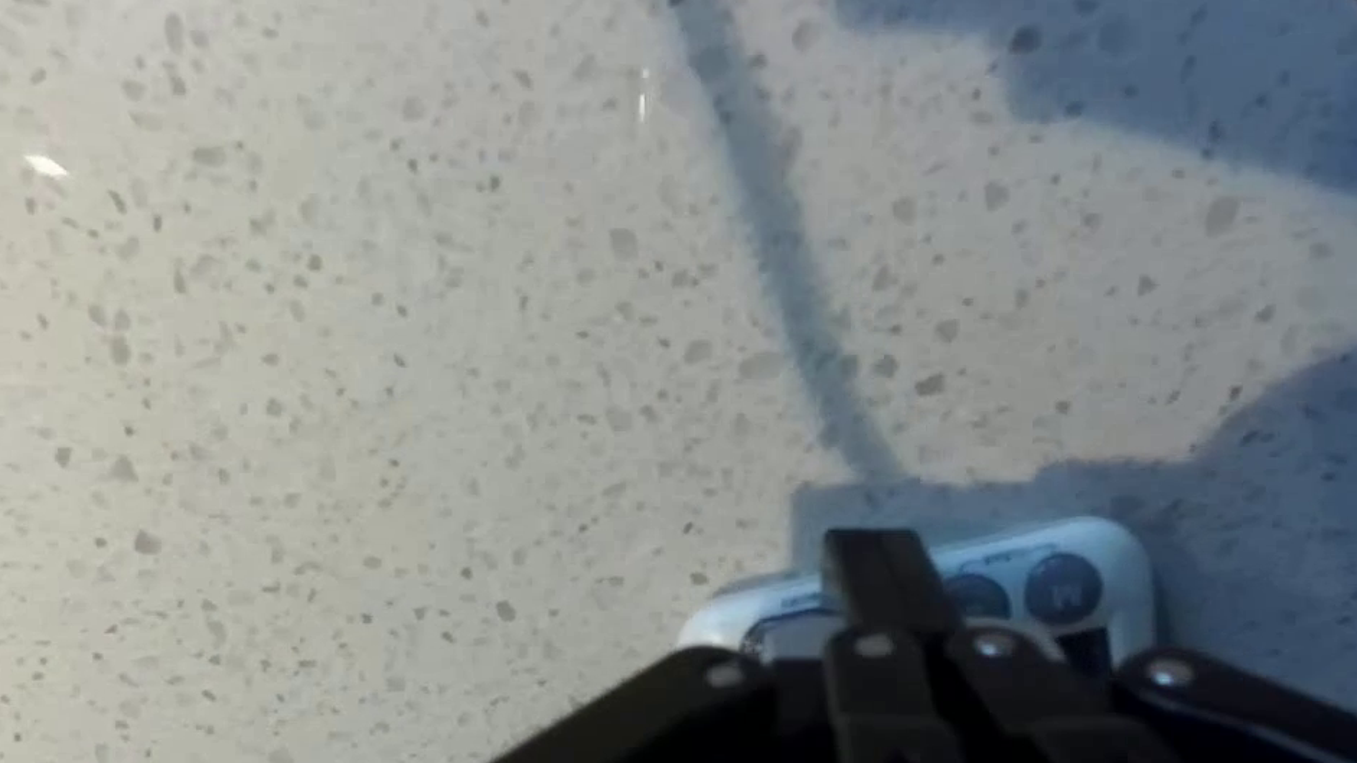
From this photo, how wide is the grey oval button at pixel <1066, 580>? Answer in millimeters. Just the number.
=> 13
